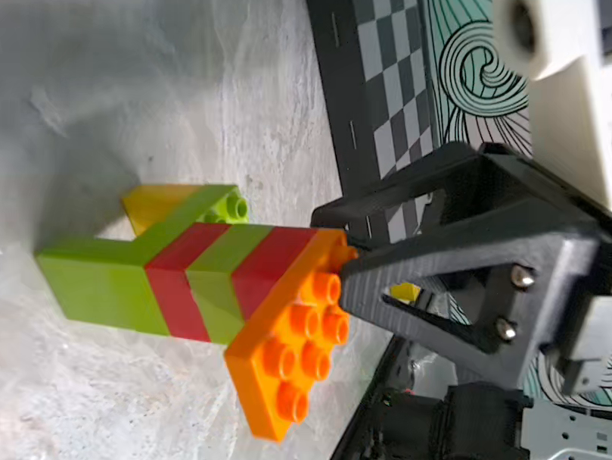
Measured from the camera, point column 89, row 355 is 9.6 inches away.
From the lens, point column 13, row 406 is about 8.5 inches away.
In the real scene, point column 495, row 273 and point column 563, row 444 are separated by 12.1 inches, point to point.
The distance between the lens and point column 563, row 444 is 16.1 inches.
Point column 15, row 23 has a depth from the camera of 8.4 inches.
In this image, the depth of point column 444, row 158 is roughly 9.1 inches.
